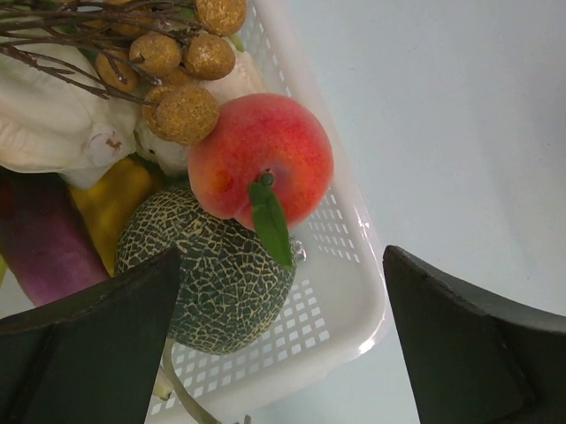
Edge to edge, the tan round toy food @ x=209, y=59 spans 2.3 centimeters.
